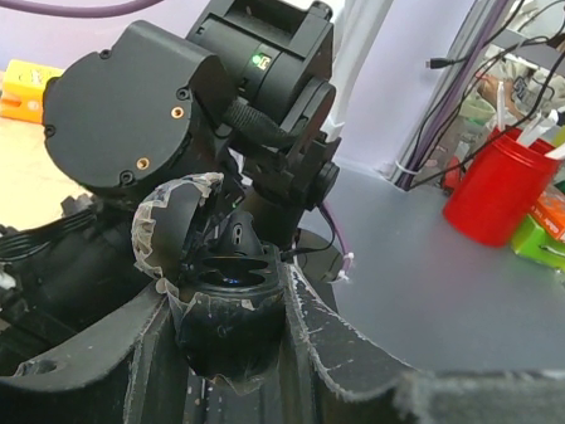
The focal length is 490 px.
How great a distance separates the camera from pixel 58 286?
21.7cm

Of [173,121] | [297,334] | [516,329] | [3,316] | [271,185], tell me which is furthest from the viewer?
[516,329]

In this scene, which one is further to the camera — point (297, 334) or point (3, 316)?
point (3, 316)

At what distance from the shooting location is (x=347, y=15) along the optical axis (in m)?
0.274

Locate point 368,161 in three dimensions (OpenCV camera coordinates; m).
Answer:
(0.141, -0.084, 0.818)

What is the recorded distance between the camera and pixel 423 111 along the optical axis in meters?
0.772

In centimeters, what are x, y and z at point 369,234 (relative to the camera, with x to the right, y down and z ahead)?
(11.2, 2.9, 64.1)

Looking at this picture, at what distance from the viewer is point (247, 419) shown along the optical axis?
355 mm

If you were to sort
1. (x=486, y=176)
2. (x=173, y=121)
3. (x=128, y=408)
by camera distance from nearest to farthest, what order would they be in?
(x=128, y=408), (x=173, y=121), (x=486, y=176)

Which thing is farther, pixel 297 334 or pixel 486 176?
pixel 486 176

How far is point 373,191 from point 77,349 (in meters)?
0.699

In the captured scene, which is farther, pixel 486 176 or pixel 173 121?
pixel 486 176

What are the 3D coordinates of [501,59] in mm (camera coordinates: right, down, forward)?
(329, -229, 739)

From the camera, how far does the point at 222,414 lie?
0.352m

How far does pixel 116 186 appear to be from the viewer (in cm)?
16.6

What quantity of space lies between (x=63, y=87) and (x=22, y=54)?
61.9cm

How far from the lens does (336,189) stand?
2.338 feet

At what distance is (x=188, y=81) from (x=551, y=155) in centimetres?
65.1

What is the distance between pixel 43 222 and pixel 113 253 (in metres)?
0.264

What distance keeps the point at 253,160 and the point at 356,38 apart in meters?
0.197

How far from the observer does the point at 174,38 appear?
0.601ft

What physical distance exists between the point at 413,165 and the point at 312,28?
0.583 m

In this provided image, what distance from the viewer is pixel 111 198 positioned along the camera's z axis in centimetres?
17.8
